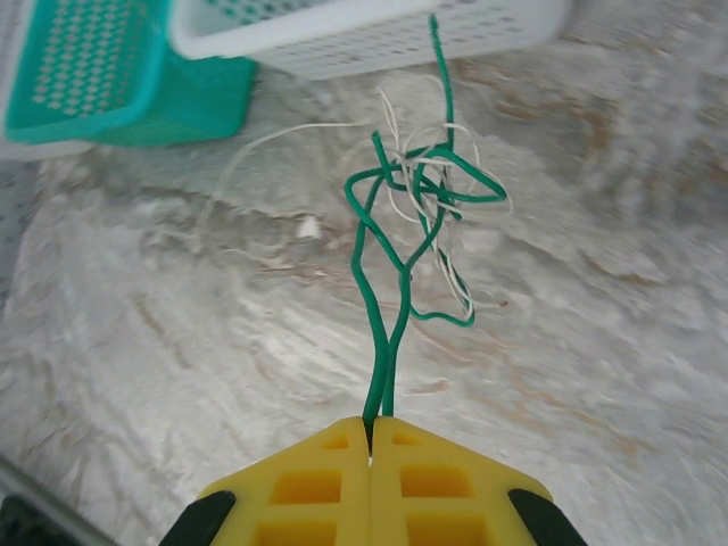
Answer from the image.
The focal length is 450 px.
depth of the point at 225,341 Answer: Roughly 0.363 m from the viewpoint.
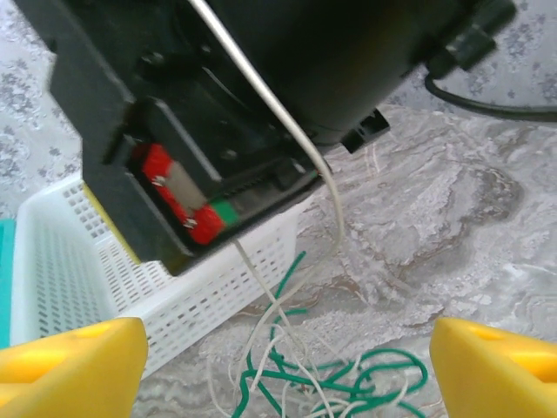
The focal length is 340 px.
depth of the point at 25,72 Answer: Roughly 0.428 m from the viewpoint.
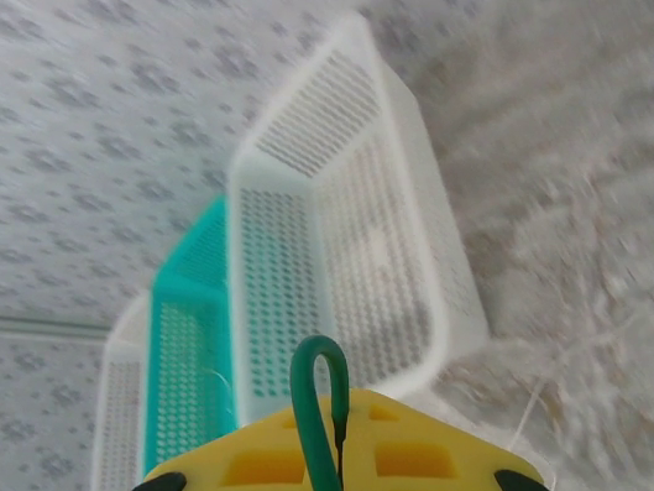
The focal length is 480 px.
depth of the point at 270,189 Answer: Roughly 0.602 m from the viewpoint.
